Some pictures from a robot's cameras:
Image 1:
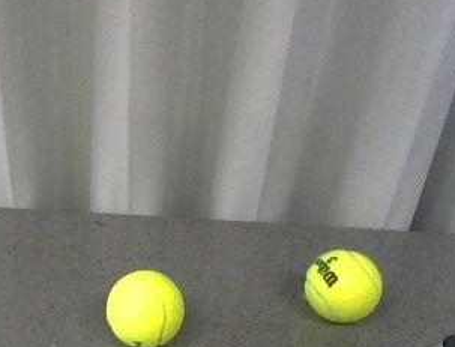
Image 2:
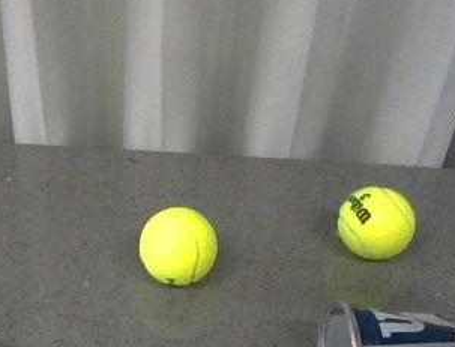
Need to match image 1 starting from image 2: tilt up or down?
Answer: up
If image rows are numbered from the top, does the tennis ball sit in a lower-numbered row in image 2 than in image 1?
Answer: yes
